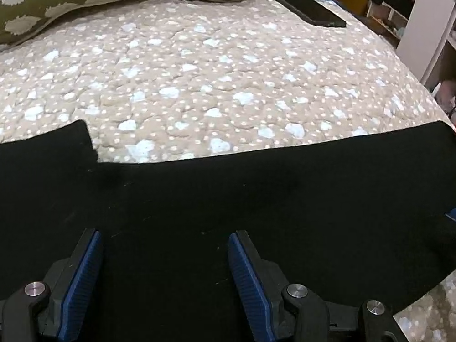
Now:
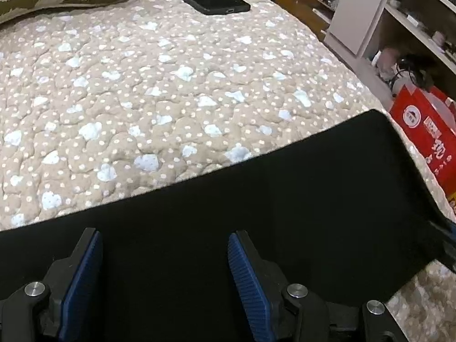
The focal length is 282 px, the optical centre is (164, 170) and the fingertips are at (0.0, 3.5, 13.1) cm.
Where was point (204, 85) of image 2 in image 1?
[326, 80]
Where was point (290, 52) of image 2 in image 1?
[385, 66]
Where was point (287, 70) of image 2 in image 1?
[385, 79]
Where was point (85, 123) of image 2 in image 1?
[238, 91]
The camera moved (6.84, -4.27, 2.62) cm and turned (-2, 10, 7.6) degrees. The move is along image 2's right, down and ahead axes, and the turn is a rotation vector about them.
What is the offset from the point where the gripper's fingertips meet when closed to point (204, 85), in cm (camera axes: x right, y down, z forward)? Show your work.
In image 1: (326, 80)
Lens distortion: too large to triangulate
Depth by eye ≈ 21.7 cm
Right of the camera ≈ 3.2 cm
Down from the camera ≈ -6.8 cm
Offset = (right, down, depth) − fingertips = (3.2, -6.8, 21.7) − (0.0, 3.5, 13.1) = (3.2, -10.3, 8.6) cm
Is that point where the fingertips would close? no
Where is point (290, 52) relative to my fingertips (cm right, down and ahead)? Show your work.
In image 1: (385, 66)
Lens distortion: too large to triangulate
Depth by eye ≈ 24.9 cm
Right of the camera ≈ 13.0 cm
Down from the camera ≈ -12.1 cm
Offset = (right, down, depth) − fingertips = (13.0, -12.1, 24.9) − (0.0, 3.5, 13.1) = (13.0, -15.6, 11.8) cm
Is that point where the fingertips would close? no
